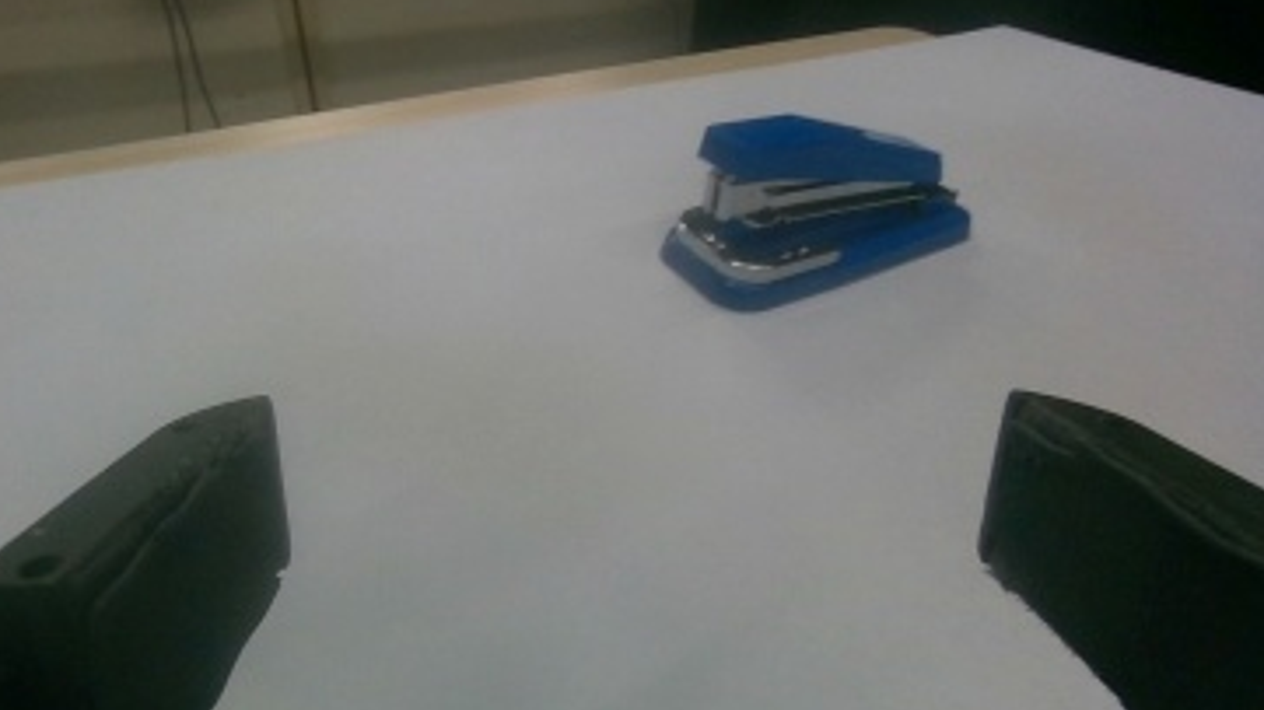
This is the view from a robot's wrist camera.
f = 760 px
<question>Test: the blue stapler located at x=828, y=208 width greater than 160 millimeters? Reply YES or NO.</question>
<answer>NO</answer>
